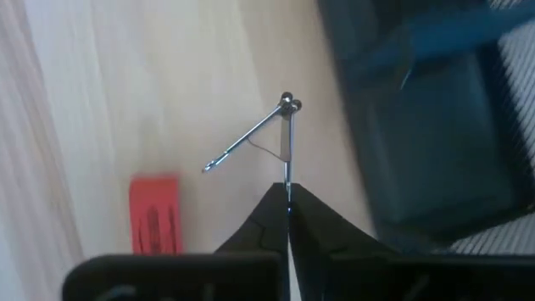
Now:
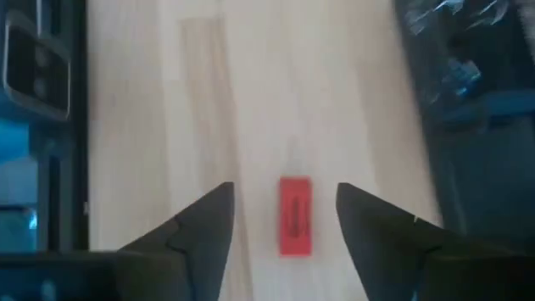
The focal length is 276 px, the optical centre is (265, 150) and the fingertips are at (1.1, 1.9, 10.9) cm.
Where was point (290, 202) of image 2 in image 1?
[145, 214]
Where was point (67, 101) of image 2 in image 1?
out of view
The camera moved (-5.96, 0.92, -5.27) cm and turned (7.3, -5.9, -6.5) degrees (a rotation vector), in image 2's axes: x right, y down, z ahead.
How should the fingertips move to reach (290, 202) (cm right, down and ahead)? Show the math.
In image 1: (145, 214)
Lens distortion: small
With the camera's turn undone = (145, 214) rotated by (-7.3, 5.9, 6.5) degrees = (166, 236)
Parallax in x = 166 - 290 = -124 px
Pixels from centre = 166 - 265 = -99 px
Depth = (focal length * move right - pixels from centre * move ahead) / parallax = (276 * (-5.96) - (-99) * (-5.27)) / (-124) = (-1644.96 - 521.73) / (-124) = -2166.69 / (-124) = 17.5 cm
Right of the camera = (x - centre x) * depth / focal length = (290 - 265) * 17.5 / 276 = 1.6 cm
Down from the camera = (y - centre y) * depth / focal length = (202 - 150) * 17.5 / 276 = 3.3 cm
From the fingertips = (right, down, depth) - fingertips = (1.6, 3.3, 17.5) - (1.1, 1.9, 10.9) = (0.5, 1.4, 6.6) cm
If I closed now, would that point be between the fingertips? no
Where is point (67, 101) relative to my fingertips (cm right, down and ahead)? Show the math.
In image 1: out of view, so can't triangulate
Depth: about 15.9 cm
Right of the camera: about -11.6 cm
Down from the camera: about -2.9 cm
From the fingertips = (right, down, depth) - fingertips = (-11.6, -2.9, 15.9) - (1.1, 1.9, 10.9) = (-12.7, -4.8, 5.0) cm
If I closed now, would that point be between the fingertips? no
